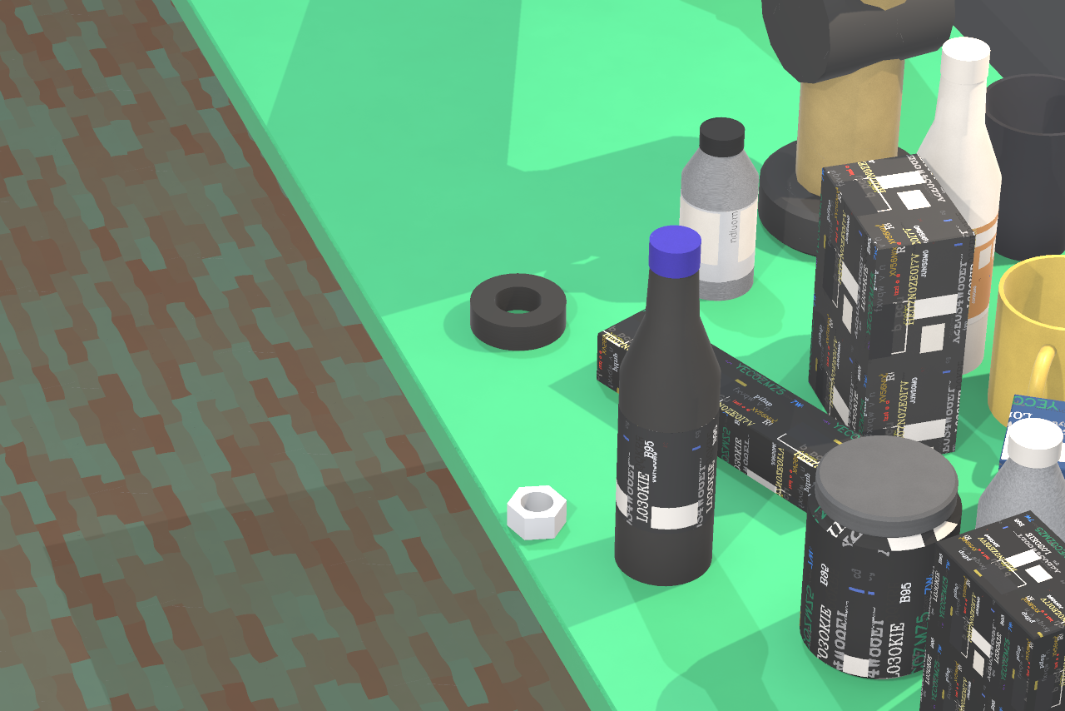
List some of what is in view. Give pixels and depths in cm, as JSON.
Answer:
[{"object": "mug", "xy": [1028, 335], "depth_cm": 221.8}]

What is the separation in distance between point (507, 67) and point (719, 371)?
2.039 feet

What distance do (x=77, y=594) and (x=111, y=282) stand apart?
547 millimetres

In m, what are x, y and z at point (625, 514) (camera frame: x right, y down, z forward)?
(0.056, 0.096, 2.116)

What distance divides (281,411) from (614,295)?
4.400 feet

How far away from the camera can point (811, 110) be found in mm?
2399

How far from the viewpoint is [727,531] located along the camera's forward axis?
217.6 cm

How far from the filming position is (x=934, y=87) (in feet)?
8.590

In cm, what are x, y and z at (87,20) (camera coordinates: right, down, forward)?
(-55.1, -41.5, 435.9)

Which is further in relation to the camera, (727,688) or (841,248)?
(841,248)

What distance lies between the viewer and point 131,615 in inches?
134.23

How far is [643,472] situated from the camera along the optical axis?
208.7 centimetres

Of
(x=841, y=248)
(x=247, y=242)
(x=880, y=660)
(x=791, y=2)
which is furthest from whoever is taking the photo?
(x=247, y=242)

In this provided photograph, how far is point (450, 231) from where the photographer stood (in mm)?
2452

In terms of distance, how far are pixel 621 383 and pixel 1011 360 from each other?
30.4cm

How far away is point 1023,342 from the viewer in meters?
2.224

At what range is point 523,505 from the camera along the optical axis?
7.154 feet

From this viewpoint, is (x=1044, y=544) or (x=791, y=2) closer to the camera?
(x=1044, y=544)
